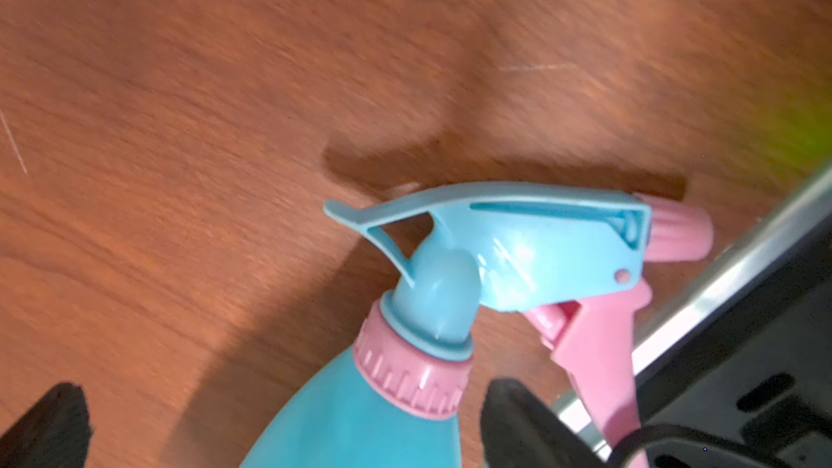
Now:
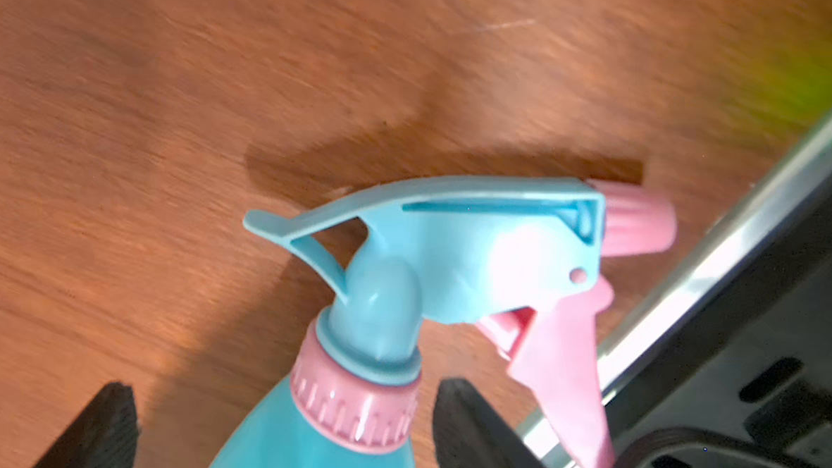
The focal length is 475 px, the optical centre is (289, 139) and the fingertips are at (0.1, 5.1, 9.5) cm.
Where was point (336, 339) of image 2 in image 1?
[400, 317]
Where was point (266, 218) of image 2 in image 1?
[343, 208]
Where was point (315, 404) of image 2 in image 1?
[380, 373]
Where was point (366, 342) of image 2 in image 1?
[428, 322]
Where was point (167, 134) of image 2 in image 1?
[245, 137]
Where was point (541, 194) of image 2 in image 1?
[594, 203]
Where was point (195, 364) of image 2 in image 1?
[246, 343]
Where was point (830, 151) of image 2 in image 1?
[829, 194]
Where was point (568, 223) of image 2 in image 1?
[617, 229]
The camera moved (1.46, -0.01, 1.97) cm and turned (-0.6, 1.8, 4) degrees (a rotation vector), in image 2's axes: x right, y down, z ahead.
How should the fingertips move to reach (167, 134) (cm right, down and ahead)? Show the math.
Same point in image 1: (245, 137)
Lens distortion: small
With the camera's turn undone = (245, 137) rotated by (0.6, -1.8, -4) degrees = (230, 136)
Shift in x = 230 - 167 = 63 px
Pixels from centre = 230 - 289 = -59 px
Depth = (focal length * move right - pixels from centre * move ahead) / shift = (475 * 1.46 - (-59) * 1.97) / 63 = (693.5 - (-116.23)) / 63 = 809.73 / 63 = 12.9 cm
Right of the camera = (x - centre x) * depth / focal length = (167 - 289) * 12.9 / 475 = -3.3 cm
Down from the camera = (y - centre y) * depth / focal length = (134 - 139) * 12.9 / 475 = -0.1 cm
Offset = (right, down, depth) - fingertips = (-3.3, -0.1, 12.9) - (0.1, 5.1, 9.5) = (-3.4, -5.2, 3.4) cm
Between the fingers? no
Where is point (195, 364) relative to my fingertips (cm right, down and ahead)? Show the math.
Same point in image 1: (246, 343)
Lens distortion: small
With the camera's turn undone = (246, 343) rotated by (0.6, -1.8, -4) degrees = (245, 341)
Shift in x = 245 - 195 = 50 px
Pixels from centre = 245 - 289 = -44 px
Depth = (focal length * move right - pixels from centre * move ahead) / shift = (475 * 1.46 - (-44) * 1.97) / 50 = (693.5 - (-86.68)) / 50 = 780.18 / 50 = 15.6 cm
Right of the camera: about -3.1 cm
Down from the camera: about 6.9 cm
Offset = (right, down, depth) - fingertips = (-3.1, 6.9, 15.6) - (0.1, 5.1, 9.5) = (-3.2, 1.8, 6.1) cm
Between the fingers? no
